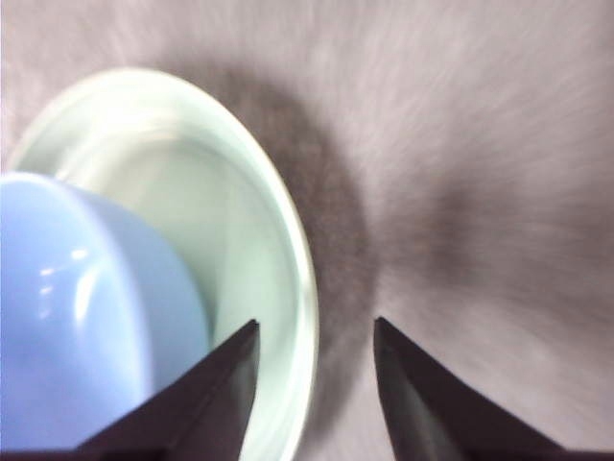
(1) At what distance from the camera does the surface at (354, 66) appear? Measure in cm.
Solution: ~16.7 centimetres
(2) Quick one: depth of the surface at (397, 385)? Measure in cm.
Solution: ~9.6 centimetres
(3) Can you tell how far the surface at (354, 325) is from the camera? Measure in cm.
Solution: ~16.2 centimetres
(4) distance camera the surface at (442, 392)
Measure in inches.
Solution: ~3.2 inches
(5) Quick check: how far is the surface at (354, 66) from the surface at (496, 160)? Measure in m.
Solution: ~0.065 metres
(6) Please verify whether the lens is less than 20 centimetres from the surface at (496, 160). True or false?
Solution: True
